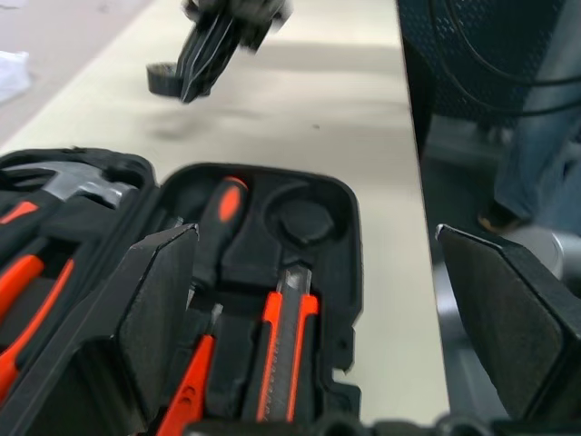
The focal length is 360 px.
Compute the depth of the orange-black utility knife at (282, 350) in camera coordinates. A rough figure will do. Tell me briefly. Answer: 17cm.
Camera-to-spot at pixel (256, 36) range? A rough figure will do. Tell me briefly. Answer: Depth: 30cm.
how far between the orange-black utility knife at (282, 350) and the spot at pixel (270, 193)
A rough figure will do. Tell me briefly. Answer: That's roughly 11cm.
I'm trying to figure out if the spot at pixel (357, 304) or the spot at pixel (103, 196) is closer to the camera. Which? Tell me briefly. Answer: The spot at pixel (357, 304), it seems.
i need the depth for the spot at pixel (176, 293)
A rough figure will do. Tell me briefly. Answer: About 9cm from the camera.
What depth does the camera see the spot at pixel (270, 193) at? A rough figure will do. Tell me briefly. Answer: 25cm, roughly.
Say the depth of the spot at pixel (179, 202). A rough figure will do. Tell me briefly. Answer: The camera is 25cm from the spot at pixel (179, 202).
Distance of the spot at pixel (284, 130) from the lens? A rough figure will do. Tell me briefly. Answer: 33cm.
